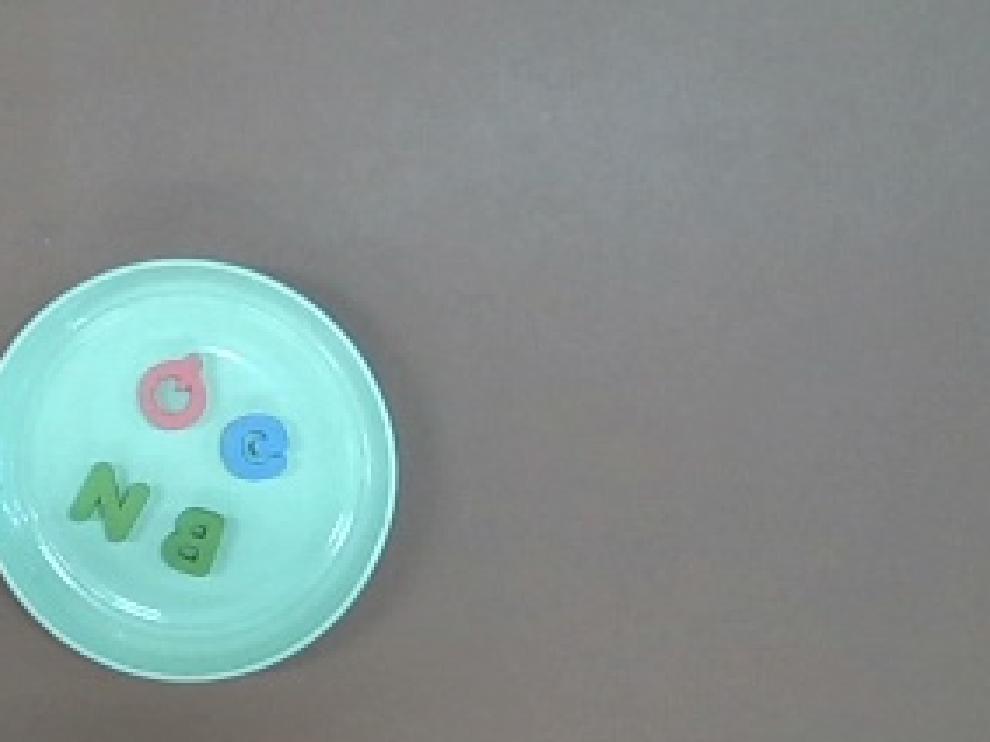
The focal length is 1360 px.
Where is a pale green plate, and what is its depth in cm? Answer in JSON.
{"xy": [180, 432], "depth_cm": 65.1}
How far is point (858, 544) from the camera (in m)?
0.655
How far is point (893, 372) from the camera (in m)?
0.640
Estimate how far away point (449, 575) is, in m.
0.664
